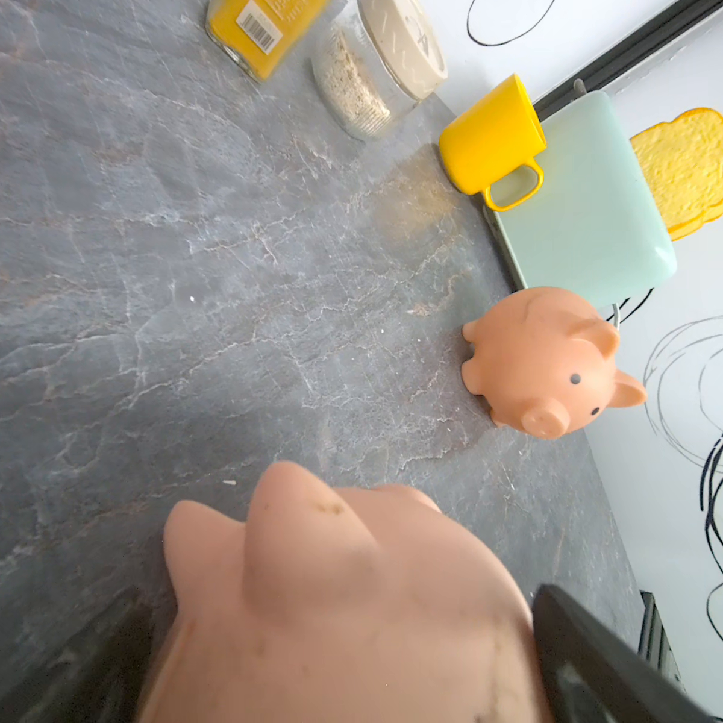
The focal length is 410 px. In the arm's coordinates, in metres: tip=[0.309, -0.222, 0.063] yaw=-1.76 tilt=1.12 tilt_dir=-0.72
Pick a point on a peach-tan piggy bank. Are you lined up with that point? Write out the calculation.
Peach-tan piggy bank: at (544, 375)
Spot straight below the gripper: (338, 594)
Error right in the image ≈ 0.217 m
Error up in the image ≈ 0.119 m
Image right, in the arm's axes = (cos(yaw), sin(yaw)) = (cos(-1.76), sin(-1.76)) = (-0.188, -0.982)
Image up, in the arm's axes = (-sin(yaw), cos(yaw)) = (0.982, -0.188)
Move = error right * image right + error up * image up = 0.217 * (-0.188, -0.982) + 0.119 * (0.982, -0.188) = (0.076, -0.235) m
Target = tip + move = (0.309, -0.222) + (0.076, -0.235) = (0.385, -0.457) m
Distance to move = sqrt(0.076^2 + (-0.235)^2) = 0.247 m
Lined up (within 0.02 m)? 0.247 >= 0.02, so no
